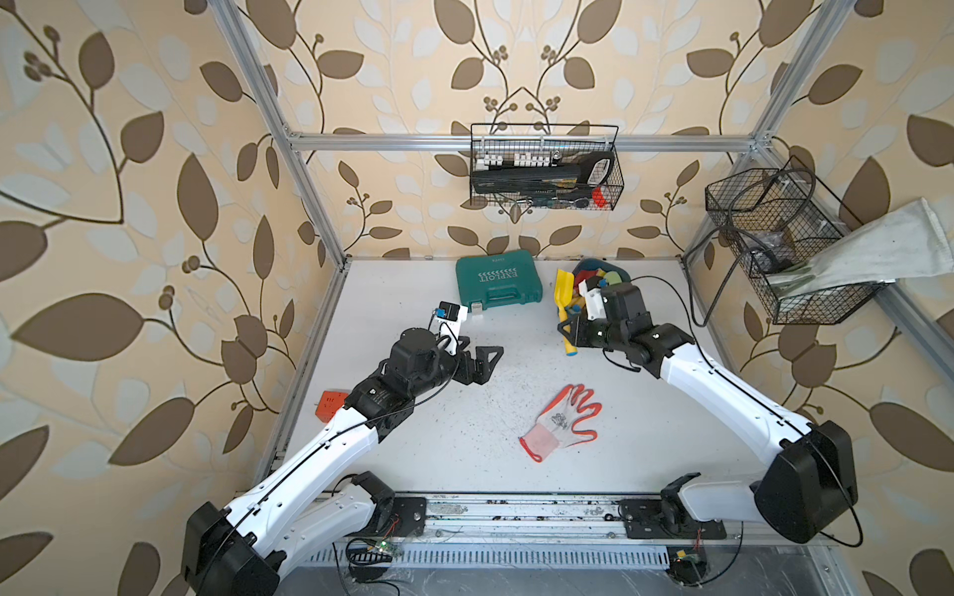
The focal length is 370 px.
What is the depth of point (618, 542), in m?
0.729
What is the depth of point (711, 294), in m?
1.191
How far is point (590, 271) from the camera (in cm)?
111.9
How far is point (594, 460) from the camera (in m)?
0.837
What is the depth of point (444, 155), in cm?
98.0
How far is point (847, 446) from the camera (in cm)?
42.2
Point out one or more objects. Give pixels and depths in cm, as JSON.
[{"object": "grey cloth bag", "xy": [860, 257], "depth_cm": 60.9}, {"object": "aluminium base rail", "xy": [429, 531], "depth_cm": 74.0}, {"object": "red white work glove", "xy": [553, 426], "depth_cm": 86.6}]
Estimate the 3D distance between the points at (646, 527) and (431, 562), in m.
0.433
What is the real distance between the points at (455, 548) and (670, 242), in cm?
106.4
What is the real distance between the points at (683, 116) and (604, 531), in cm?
95.8
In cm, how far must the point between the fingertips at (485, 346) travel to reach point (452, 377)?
11.3
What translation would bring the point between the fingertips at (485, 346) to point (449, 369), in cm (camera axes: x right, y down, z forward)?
-6.1, 2.5, -10.1
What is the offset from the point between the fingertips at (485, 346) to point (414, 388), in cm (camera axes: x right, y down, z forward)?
-11.2, 4.5, -15.6
